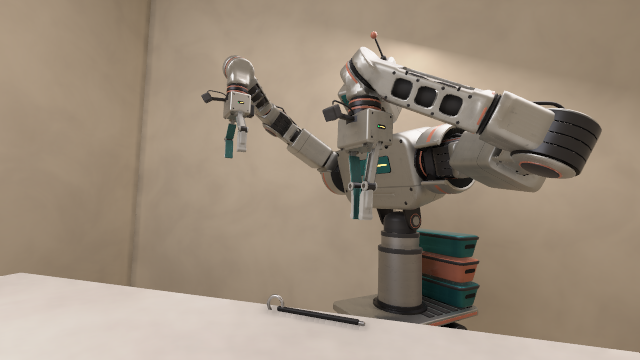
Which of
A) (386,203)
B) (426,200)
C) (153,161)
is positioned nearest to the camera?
(426,200)

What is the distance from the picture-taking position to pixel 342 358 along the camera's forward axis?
1.150 feet

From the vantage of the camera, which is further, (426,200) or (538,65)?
(538,65)

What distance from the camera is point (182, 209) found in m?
2.049

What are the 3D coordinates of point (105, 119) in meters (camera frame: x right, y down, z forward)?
(-1.417, -0.400, 1.926)

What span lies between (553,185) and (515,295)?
59.2cm

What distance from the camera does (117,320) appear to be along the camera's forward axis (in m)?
0.440

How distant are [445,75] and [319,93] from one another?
744 mm

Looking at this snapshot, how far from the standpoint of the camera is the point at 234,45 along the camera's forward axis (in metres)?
2.043

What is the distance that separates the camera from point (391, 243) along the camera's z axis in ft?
3.470

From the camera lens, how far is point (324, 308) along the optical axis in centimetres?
173.6

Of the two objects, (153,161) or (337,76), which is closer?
(337,76)

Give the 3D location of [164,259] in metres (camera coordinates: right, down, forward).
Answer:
(-1.096, 0.560, 2.055)

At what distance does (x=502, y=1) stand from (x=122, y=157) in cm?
257.1

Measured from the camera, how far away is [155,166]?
7.015 feet

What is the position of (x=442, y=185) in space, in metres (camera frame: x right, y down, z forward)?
(0.336, 0.015, 0.800)

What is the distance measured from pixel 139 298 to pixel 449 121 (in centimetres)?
63.7

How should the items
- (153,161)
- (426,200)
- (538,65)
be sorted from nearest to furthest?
1. (426,200)
2. (538,65)
3. (153,161)

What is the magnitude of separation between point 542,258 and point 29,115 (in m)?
2.746

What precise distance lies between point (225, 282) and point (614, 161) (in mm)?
2251

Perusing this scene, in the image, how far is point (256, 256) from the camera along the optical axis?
187.5cm

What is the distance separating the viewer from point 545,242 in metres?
1.472
